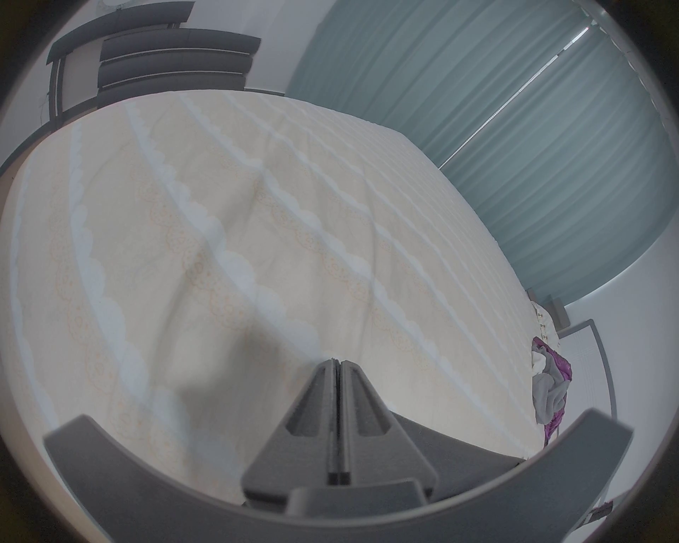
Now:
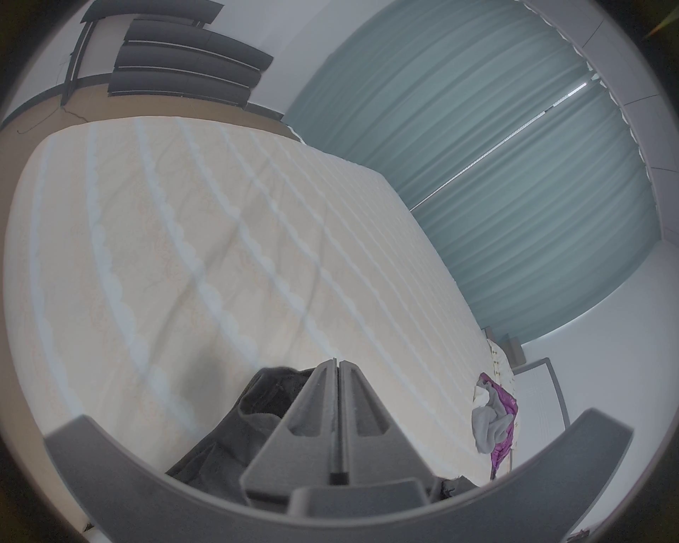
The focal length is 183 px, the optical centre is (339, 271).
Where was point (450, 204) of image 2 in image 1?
[479, 158]
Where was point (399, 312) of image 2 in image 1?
[462, 273]
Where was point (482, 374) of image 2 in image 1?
[535, 339]
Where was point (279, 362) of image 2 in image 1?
[351, 352]
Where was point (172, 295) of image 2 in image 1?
[177, 273]
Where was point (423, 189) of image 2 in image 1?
[448, 144]
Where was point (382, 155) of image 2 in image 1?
[397, 114]
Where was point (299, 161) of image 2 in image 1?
[317, 118]
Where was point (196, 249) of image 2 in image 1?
[209, 207]
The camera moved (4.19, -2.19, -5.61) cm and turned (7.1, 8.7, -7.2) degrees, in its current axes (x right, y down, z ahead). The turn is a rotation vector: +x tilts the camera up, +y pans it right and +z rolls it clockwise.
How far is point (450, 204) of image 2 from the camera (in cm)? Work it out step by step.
Same point in image 1: (479, 158)
Lens distortion: too large to triangulate
Depth by eye ≈ 119.3 cm
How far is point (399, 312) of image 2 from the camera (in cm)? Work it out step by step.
Same point in image 1: (462, 273)
Lens distortion: too large to triangulate
Depth by eye ≈ 37.1 cm
